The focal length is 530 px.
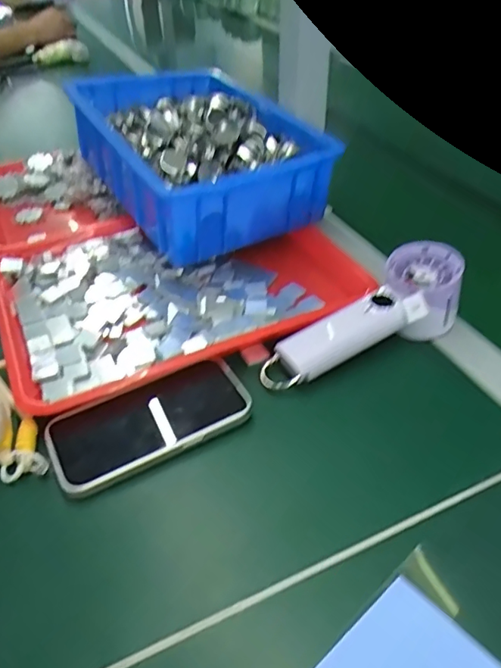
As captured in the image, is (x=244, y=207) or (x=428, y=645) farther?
(x=244, y=207)

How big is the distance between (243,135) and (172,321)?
9.92 inches

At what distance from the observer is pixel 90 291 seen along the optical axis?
52.8 centimetres

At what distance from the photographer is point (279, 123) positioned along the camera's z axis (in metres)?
0.61

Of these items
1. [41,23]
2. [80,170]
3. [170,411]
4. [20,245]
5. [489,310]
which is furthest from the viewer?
[41,23]

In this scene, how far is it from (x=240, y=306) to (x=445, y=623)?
0.30m

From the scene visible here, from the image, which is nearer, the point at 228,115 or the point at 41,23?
the point at 228,115

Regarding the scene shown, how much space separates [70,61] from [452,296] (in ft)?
3.56

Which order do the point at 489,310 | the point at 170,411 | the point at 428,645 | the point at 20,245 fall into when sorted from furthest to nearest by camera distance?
the point at 489,310
the point at 20,245
the point at 170,411
the point at 428,645

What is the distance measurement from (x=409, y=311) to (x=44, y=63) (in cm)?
106.6

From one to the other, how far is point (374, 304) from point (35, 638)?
339mm

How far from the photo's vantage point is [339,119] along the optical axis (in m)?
0.63

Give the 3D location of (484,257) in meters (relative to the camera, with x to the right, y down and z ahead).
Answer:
(0.339, -0.111, 0.775)

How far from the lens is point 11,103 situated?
3.410 ft

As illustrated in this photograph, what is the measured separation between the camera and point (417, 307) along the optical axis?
44.2 centimetres

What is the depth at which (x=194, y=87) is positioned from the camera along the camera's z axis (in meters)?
0.69

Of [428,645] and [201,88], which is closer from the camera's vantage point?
[428,645]

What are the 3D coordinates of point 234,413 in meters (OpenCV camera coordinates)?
(-0.012, 0.061, 0.408)

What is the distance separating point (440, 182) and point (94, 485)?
1.978ft

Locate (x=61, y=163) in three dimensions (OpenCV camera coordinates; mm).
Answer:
(-250, -226, 705)

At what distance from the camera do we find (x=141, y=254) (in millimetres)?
562

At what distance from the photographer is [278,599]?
0.32 meters

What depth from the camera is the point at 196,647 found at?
0.30 m
